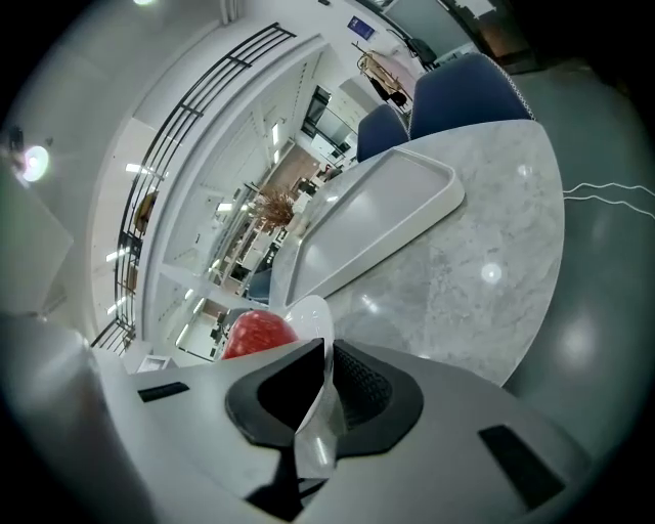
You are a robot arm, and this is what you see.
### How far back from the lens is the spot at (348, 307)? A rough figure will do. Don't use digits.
Twenty-two centimetres

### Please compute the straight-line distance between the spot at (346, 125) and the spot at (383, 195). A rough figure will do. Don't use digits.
Five hundred thirty centimetres

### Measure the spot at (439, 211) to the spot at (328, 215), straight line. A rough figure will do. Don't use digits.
Thirty-two centimetres

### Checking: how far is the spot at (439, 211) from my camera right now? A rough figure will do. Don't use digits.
Fourteen centimetres

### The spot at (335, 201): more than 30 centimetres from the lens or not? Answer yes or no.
Yes

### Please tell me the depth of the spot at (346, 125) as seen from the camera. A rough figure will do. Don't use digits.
Three hundred sixty-eight centimetres

